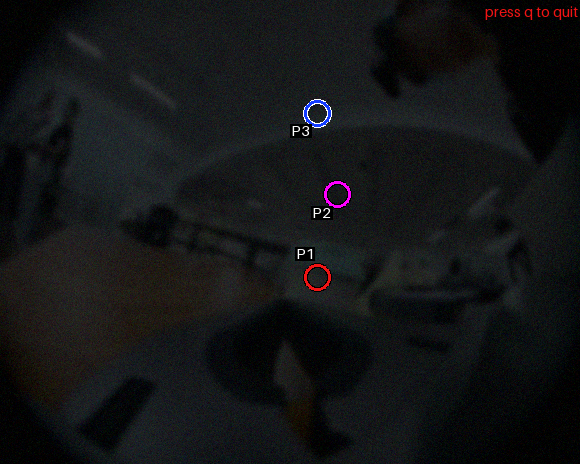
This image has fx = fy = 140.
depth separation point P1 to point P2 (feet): 16.5
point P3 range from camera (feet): 4.4
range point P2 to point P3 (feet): 13.6
